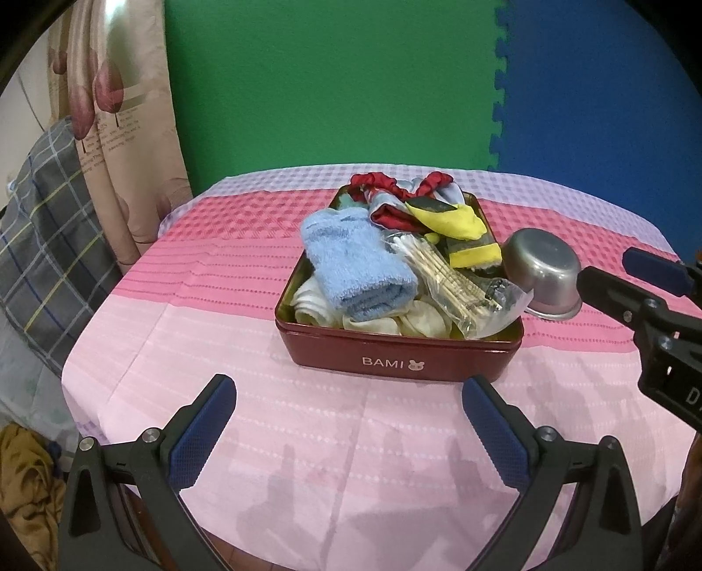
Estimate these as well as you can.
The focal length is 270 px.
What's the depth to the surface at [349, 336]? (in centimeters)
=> Approximately 17 centimeters.
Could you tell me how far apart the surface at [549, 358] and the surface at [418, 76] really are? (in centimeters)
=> I'd say 51 centimeters.
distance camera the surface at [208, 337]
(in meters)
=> Its depth is about 0.23 meters.
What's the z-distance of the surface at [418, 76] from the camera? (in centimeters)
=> The camera is 37 centimeters from the surface at [418, 76].
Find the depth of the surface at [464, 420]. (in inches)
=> That's 6 inches.
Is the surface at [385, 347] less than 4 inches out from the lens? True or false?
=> False
